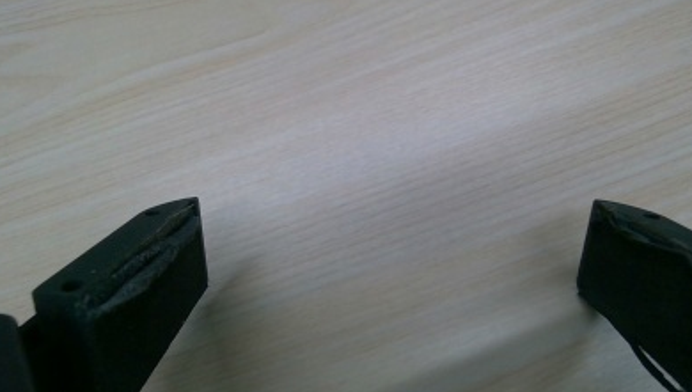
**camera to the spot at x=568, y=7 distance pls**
Maybe 129 mm.

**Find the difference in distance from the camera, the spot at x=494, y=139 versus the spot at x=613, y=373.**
By about 25 mm.

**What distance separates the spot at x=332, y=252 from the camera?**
The spot at x=332, y=252 sits about 107 mm away.

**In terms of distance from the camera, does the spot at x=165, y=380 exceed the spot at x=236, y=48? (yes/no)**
no

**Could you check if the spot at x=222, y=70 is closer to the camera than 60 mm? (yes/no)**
no

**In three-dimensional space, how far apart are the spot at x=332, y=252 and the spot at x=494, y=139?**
Straight line: 59 mm.

